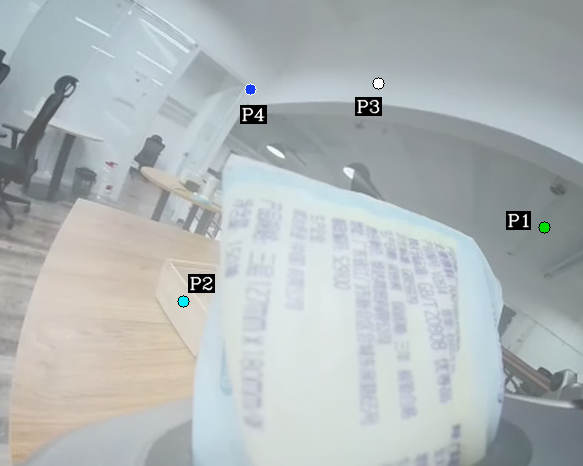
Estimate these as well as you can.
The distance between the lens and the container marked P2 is 32.5 cm.
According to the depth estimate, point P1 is 265.5 cm from the camera.
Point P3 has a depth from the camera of 177.3 cm.
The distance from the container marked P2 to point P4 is 385.7 cm.
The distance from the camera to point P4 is 332.6 cm.
